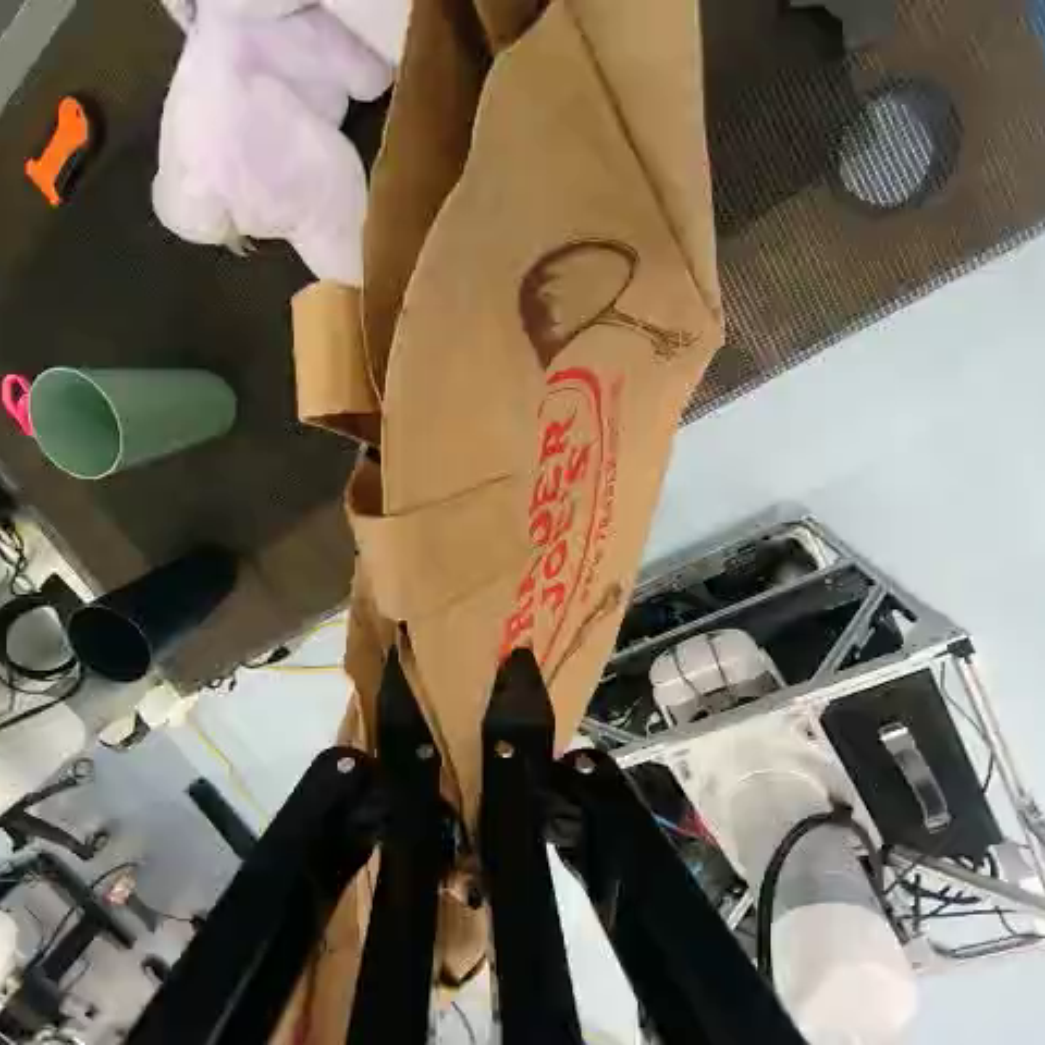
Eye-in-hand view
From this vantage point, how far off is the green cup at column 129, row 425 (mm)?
~422 mm
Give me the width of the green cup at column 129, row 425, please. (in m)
~0.085 m
